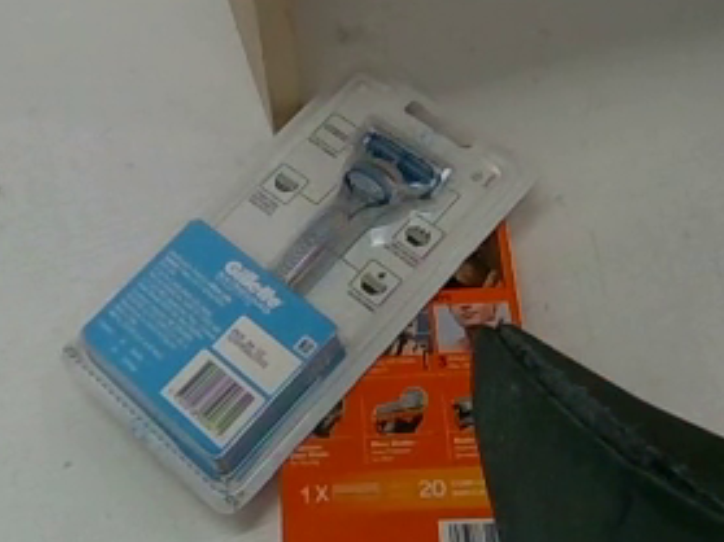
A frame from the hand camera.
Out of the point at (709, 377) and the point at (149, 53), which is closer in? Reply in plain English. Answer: The point at (709, 377).
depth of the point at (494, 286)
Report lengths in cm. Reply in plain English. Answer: 42.6 cm or so.
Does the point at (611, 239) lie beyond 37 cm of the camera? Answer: yes
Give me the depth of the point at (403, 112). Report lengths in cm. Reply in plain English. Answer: Maybe 46.6 cm.
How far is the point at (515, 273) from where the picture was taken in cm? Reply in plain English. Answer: 42.9 cm or so.
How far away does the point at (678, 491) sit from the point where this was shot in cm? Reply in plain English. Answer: 9.0 cm, roughly.
